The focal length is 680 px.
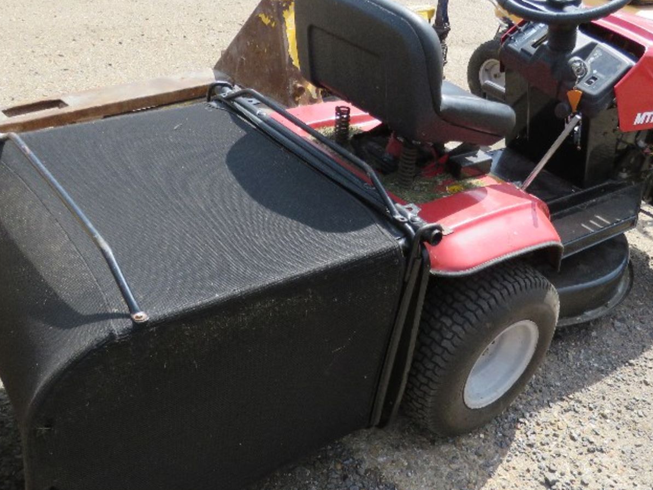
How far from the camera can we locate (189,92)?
10.3 feet

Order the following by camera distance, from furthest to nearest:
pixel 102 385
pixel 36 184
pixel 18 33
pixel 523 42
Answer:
pixel 18 33 → pixel 523 42 → pixel 36 184 → pixel 102 385

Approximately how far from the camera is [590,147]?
9.14 ft

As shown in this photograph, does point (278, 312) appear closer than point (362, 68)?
Yes

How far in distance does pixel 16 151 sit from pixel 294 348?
89 cm

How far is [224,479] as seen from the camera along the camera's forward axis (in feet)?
5.55

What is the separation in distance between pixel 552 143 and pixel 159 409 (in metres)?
2.09

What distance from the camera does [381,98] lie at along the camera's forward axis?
1.94 m

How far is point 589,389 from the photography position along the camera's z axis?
2.50m

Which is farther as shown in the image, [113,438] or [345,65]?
[345,65]

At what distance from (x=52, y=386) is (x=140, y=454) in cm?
29

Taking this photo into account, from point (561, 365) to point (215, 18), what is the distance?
14.7 ft

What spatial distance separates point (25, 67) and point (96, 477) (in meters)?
3.97

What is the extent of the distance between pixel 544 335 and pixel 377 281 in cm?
85

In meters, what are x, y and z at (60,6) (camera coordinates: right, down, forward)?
(-2.14, -1.93, 5.89)

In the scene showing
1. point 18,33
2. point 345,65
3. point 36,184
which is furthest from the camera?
point 18,33

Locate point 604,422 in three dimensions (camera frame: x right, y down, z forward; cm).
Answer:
(100, 64, 237)

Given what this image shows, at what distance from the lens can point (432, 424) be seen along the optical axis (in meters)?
2.07

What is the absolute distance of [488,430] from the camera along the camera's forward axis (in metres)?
2.31

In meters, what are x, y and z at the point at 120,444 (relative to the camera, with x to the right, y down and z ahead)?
(-0.41, 0.41, 1.44)

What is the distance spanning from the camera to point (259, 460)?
5.67 ft

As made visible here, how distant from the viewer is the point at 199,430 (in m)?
1.54
